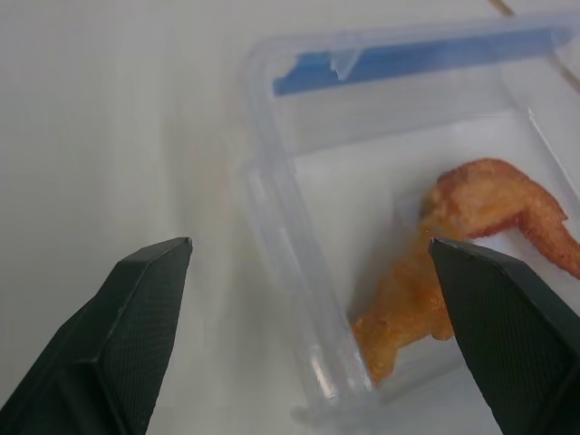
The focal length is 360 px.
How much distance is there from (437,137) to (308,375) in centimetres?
14.2

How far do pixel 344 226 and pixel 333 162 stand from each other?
0.108 feet

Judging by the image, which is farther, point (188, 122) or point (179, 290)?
point (188, 122)

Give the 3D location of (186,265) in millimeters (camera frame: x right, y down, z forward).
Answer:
(-28, 13, 98)

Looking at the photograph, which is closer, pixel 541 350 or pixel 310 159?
pixel 541 350

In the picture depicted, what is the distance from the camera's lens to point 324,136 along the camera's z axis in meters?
0.179

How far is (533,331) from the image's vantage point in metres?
0.062

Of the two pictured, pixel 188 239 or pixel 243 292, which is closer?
pixel 188 239

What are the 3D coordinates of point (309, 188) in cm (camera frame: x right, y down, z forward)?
(0.9, -1.4, 16.9)

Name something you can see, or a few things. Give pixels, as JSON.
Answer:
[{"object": "container", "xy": [299, 299]}]

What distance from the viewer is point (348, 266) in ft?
0.526

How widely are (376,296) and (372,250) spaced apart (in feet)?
0.082

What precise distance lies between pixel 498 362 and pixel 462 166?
126 mm

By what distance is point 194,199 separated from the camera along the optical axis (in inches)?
6.20

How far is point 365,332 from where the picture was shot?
0.141 m

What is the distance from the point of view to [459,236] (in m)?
0.157

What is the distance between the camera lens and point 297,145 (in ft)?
0.573

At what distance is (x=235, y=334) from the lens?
141 millimetres
